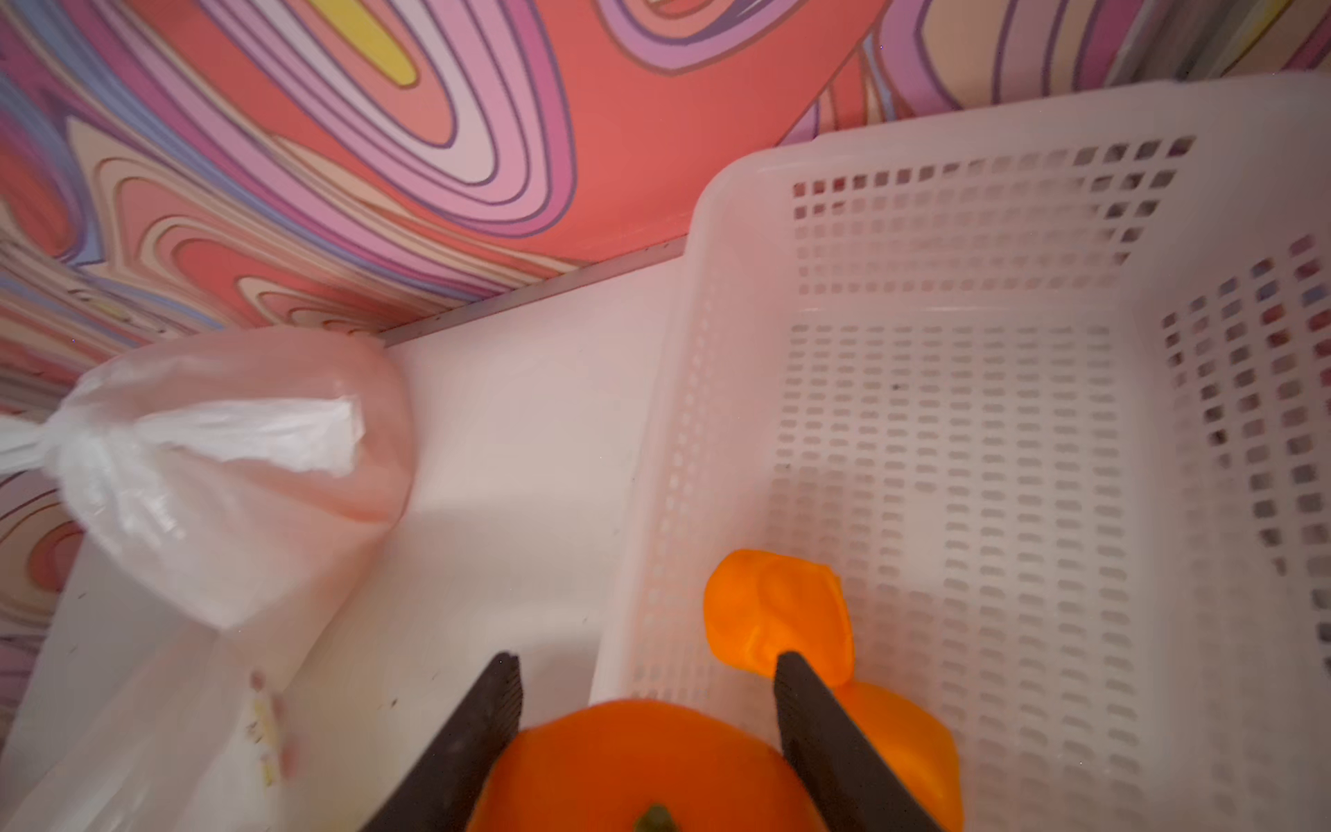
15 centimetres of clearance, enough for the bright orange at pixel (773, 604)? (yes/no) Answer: yes
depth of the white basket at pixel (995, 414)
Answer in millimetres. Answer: Maybe 270 millimetres.
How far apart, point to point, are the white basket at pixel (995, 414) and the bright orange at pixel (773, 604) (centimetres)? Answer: Straight line: 17.4 centimetres.
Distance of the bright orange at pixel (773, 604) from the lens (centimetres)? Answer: Looks like 22.0 centimetres.
